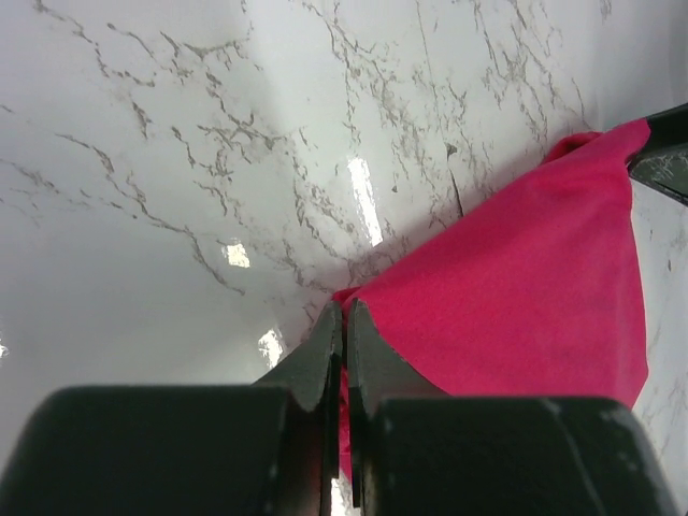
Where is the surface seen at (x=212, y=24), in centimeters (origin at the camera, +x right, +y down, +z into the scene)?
(-4.3, -7.3, 12.8)

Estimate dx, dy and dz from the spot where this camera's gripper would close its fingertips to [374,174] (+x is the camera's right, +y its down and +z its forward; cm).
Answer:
(1.2, -5.3, 2.2)

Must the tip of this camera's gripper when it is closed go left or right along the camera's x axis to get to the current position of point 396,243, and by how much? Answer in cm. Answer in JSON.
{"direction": "right", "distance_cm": 2.2}

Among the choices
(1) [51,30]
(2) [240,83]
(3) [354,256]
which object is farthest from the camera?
(3) [354,256]

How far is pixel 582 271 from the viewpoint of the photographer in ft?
0.79

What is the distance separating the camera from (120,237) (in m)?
0.12

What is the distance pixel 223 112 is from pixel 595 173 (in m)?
0.19

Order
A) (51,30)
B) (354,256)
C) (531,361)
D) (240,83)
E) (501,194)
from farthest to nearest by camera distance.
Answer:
(531,361)
(501,194)
(354,256)
(240,83)
(51,30)

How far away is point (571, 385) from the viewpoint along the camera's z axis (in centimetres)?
25.2

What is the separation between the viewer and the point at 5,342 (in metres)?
0.11

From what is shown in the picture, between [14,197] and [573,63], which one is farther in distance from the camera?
[573,63]

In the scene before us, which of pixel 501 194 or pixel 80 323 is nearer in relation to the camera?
pixel 80 323

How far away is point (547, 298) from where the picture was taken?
0.744ft

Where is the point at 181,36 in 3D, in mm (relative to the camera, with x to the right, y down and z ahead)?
(-50, -67, 124)

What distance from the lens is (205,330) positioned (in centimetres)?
14.2

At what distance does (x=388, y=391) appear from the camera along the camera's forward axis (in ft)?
0.25

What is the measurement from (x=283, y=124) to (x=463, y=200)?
0.322ft

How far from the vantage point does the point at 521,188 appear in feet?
0.69

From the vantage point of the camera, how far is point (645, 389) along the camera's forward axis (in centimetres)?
37.2

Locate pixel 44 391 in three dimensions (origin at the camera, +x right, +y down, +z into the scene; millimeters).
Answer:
(-87, 37, 118)

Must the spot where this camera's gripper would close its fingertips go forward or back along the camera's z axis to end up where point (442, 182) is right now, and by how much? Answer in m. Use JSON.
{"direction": "forward", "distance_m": 0.044}

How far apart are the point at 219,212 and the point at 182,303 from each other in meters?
0.03

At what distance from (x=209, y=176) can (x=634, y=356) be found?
1.019ft

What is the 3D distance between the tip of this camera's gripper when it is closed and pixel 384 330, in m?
0.02

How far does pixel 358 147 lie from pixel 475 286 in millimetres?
81

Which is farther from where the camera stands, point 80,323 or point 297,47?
point 297,47

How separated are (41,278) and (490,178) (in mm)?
189
